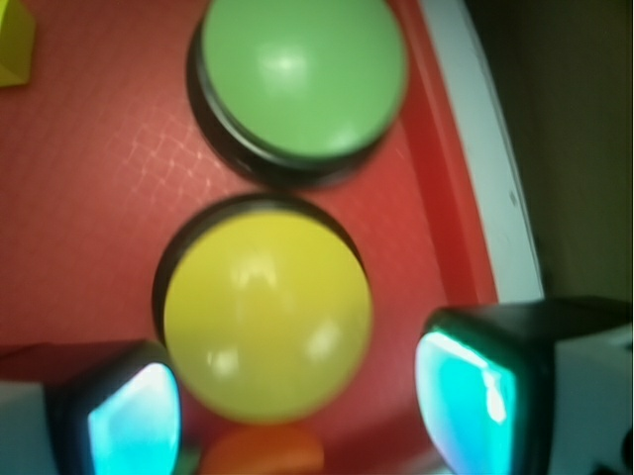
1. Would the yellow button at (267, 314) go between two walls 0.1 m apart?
Yep.
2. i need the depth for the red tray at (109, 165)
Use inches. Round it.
5 in.
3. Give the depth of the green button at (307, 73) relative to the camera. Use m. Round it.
0.11 m.
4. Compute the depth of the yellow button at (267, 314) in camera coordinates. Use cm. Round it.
11 cm.
